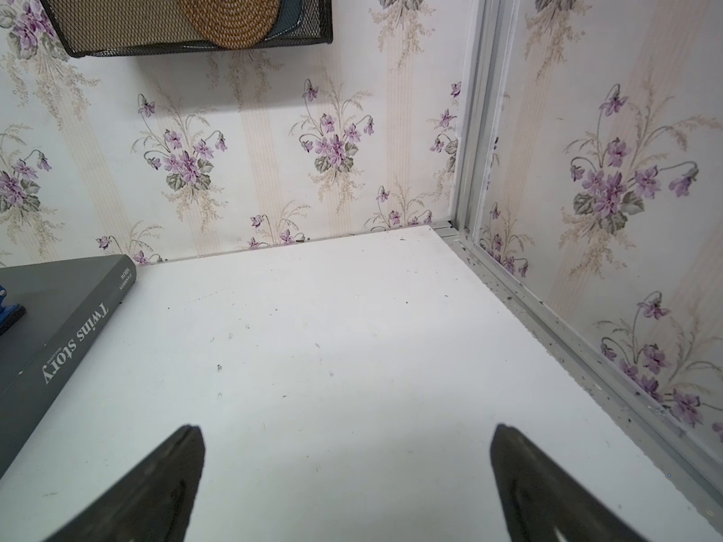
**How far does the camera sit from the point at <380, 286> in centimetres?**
38.7 cm

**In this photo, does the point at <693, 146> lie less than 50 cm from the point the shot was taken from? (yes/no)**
yes

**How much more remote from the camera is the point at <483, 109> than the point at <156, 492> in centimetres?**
38.9 cm

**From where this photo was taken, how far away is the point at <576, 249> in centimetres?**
37.1 cm

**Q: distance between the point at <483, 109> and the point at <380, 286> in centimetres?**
29.2 cm

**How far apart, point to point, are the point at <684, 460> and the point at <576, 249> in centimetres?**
19.6 cm

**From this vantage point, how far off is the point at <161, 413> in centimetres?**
23.9 cm

